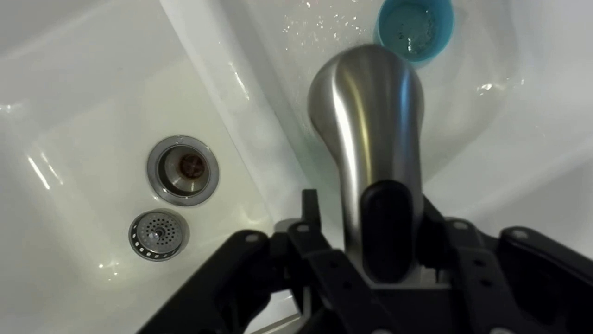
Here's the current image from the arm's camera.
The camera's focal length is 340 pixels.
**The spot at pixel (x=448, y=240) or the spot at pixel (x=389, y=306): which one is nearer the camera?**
the spot at pixel (x=389, y=306)

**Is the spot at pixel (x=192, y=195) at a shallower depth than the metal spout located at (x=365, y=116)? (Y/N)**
N

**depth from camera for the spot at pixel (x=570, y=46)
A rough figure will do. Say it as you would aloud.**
forty-one centimetres

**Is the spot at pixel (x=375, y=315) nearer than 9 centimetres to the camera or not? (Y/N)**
Y

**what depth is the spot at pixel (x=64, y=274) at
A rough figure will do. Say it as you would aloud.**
fifty-one centimetres

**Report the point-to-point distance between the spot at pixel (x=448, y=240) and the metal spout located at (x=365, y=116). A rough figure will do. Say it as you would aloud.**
six centimetres

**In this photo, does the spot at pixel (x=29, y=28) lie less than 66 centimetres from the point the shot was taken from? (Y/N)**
Y

